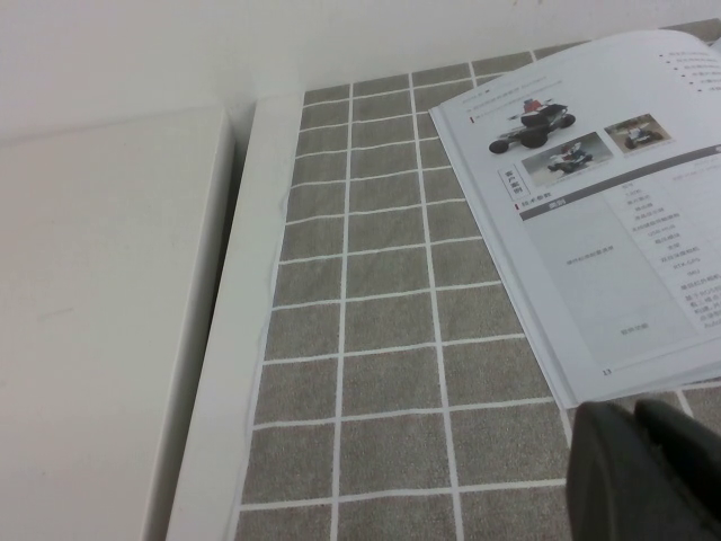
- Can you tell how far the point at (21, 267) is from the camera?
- I'd estimate 46.5 centimetres.
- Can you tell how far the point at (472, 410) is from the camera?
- I'd estimate 31.0 centimetres.
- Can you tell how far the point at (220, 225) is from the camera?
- I'd estimate 48.9 centimetres.
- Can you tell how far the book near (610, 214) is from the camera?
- I'd estimate 37.9 centimetres.
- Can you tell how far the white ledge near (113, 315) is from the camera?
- I'd estimate 40.9 centimetres.
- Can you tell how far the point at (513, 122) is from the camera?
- I'd estimate 46.8 centimetres.
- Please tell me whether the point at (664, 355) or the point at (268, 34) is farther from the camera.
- That would be the point at (268, 34).
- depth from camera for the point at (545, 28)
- 53.8 centimetres.
